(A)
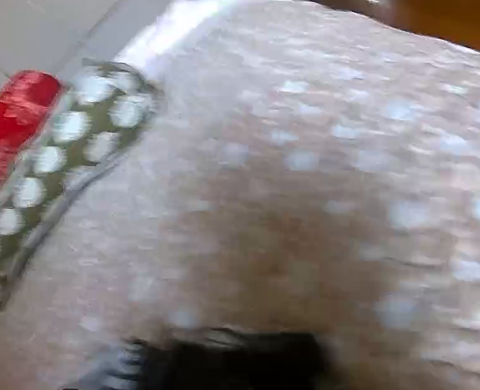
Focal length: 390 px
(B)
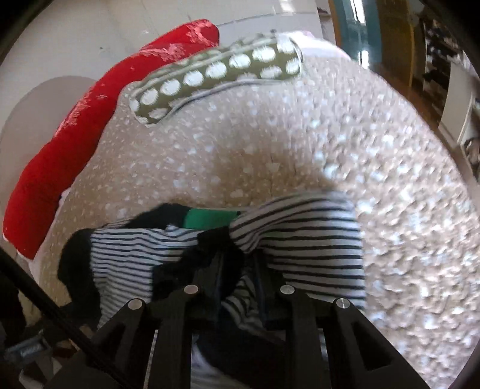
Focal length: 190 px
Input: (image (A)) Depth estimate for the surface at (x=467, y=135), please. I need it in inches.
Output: about 5.5 inches
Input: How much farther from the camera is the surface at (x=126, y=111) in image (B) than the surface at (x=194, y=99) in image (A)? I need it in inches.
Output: 3.6 inches
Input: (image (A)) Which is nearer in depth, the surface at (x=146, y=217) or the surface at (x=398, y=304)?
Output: the surface at (x=398, y=304)
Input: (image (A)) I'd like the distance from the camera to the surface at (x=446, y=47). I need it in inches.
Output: about 7.8 inches
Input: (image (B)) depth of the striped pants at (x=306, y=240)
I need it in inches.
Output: about 4.2 inches
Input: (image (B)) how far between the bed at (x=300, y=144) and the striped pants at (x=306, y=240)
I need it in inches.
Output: about 5.1 inches
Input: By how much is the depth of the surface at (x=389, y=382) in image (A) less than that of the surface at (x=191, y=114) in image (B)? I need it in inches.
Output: 8.9 inches
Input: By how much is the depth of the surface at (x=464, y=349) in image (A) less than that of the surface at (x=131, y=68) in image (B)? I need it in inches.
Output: 14.7 inches
